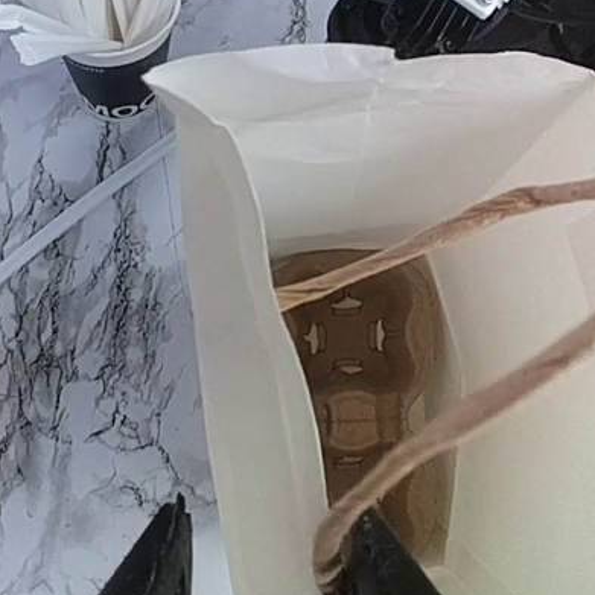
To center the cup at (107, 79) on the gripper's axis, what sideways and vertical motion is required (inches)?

4.0 in to the left, 2.5 in up

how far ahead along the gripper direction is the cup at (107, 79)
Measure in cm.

26.3 cm

